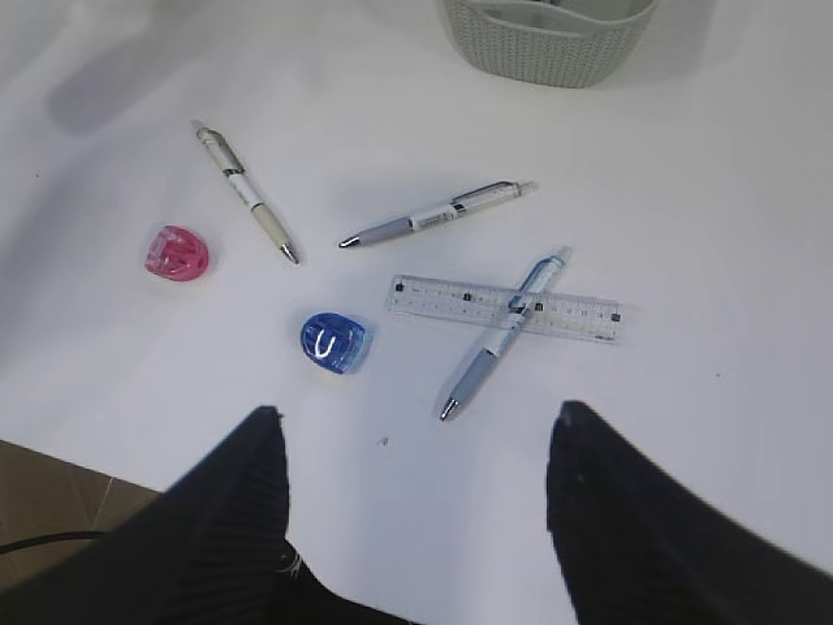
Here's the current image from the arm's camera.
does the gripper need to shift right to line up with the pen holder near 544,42 Yes
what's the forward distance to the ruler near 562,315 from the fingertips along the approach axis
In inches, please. Roughly 11 inches
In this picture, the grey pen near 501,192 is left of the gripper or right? Right
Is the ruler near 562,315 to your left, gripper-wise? No
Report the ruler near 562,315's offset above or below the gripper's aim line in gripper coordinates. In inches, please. Down by 5 inches
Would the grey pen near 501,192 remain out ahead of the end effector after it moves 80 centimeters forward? No
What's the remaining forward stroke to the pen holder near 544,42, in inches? Roughly 14 inches
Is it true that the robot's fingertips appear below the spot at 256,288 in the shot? Yes
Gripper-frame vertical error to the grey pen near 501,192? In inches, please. Down by 2 inches
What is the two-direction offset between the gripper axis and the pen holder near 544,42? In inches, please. Right by 4 inches / up by 2 inches
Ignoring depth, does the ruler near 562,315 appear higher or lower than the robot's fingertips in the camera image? Higher
